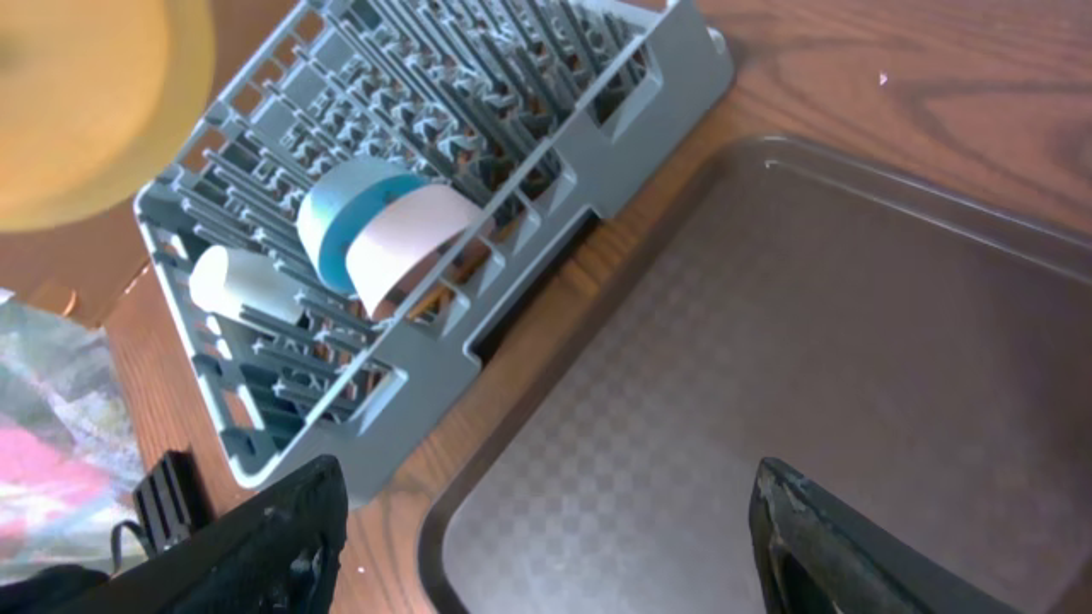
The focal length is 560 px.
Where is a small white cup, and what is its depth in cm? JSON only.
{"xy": [236, 280], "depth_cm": 49.7}
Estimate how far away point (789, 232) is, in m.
0.373
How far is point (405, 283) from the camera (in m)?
0.367
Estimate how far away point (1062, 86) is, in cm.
33.1
